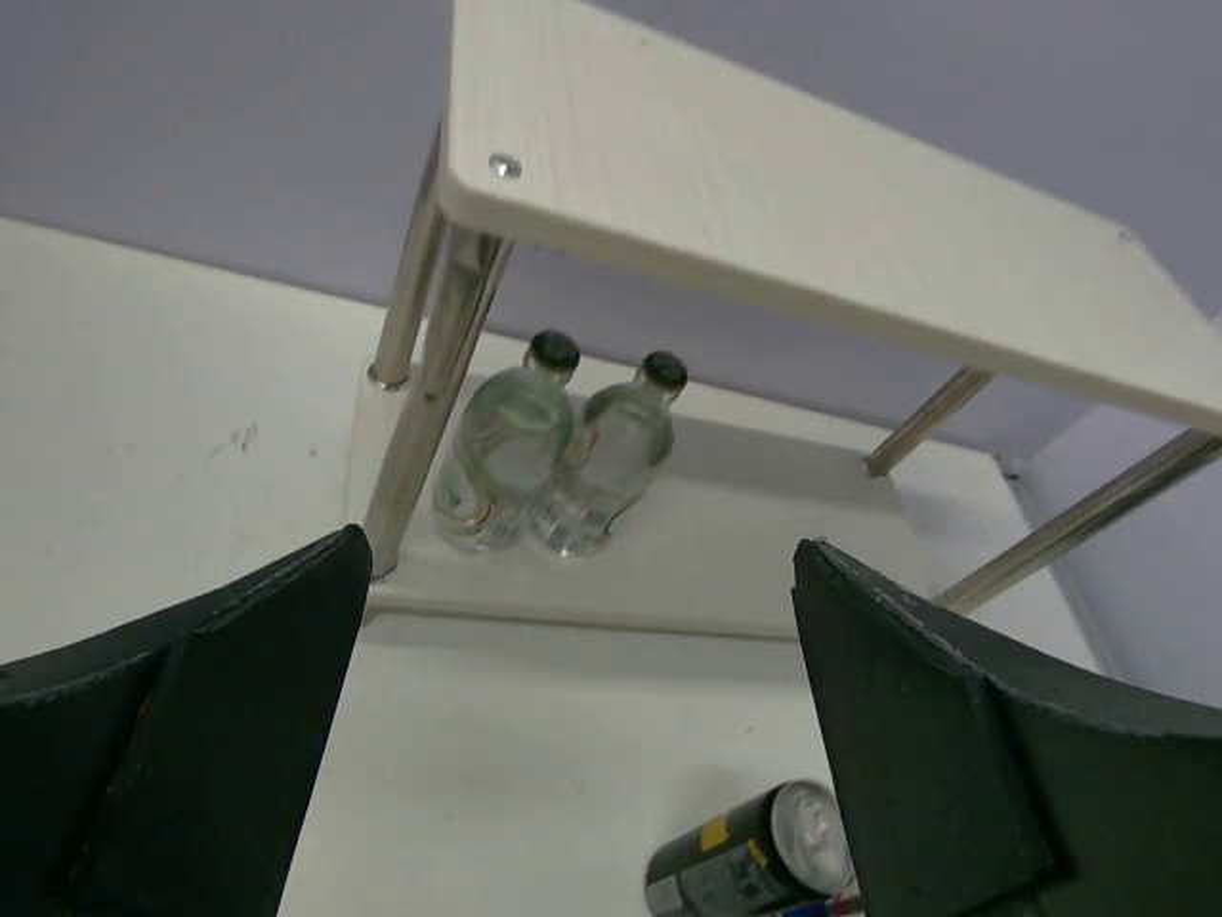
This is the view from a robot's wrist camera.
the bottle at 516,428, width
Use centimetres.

6.0 centimetres

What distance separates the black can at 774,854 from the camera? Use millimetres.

371 millimetres

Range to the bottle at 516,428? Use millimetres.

413 millimetres

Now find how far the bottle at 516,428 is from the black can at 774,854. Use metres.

0.256 metres

